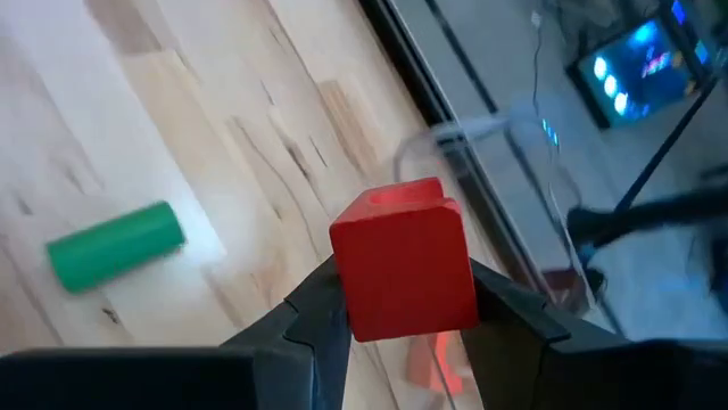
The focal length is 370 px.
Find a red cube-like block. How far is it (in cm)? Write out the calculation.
Pixel: (405, 273)
Edges: (339, 274), (467, 248)
Apparent size = √((467 − 339)² + (274 − 248)²) = 131 px
True size ≈ 2.9 cm
Depth = focal length × true size / apparent size = 370 × 2.9 / 131 = 8.2 cm
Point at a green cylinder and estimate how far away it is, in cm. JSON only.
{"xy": [117, 246], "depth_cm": 19.6}
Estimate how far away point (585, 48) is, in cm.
240.4
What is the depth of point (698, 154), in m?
2.471
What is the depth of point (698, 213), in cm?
161.5
